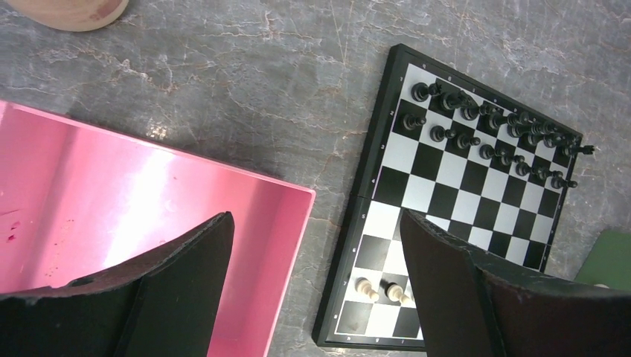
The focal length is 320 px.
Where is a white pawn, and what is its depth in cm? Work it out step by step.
Location: (364, 286)
Edge pixels: (357, 280), (377, 300)
Apparent size = √((377 - 357)² + (300 - 280)²) = 28 px
Actual size ≈ 2.5 cm
Distance = focal length × actual size / apparent size = 320 × 2.5 / 28 = 28.6 cm
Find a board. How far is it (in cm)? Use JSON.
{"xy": [493, 206], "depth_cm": 34.5}
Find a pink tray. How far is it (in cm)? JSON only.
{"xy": [106, 193], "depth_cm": 22.8}
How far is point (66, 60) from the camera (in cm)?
21.4
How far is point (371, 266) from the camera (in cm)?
29.9
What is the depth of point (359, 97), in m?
0.293
